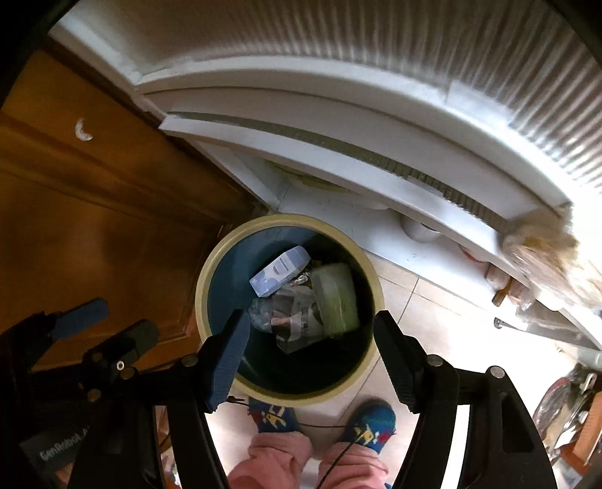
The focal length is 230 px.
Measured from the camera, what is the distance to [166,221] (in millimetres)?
264

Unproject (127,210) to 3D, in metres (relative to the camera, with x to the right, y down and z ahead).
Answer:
(-0.206, -0.052, 0.196)

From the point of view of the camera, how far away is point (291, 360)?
0.363m

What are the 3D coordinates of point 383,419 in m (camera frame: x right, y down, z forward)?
(0.161, 0.357, 0.393)

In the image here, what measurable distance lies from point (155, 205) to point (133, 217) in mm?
35

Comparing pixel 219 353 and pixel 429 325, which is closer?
pixel 219 353

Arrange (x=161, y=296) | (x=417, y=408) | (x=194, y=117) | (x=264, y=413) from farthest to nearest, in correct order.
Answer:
(x=264, y=413) → (x=161, y=296) → (x=194, y=117) → (x=417, y=408)

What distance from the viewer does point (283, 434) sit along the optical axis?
37.7cm

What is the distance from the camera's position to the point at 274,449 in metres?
0.328

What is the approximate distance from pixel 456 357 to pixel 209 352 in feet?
1.763

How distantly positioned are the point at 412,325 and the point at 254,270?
0.341 m

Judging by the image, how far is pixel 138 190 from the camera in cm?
19.8

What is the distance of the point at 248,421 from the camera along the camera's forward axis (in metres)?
0.473

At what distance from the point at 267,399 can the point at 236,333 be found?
8.77 inches

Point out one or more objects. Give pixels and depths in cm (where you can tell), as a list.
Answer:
- cup (335, 297)
- box (280, 271): 36.9 cm

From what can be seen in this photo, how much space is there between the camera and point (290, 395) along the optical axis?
10.39 inches

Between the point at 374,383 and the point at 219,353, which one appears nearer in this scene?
the point at 219,353

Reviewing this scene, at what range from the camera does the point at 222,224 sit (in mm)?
397
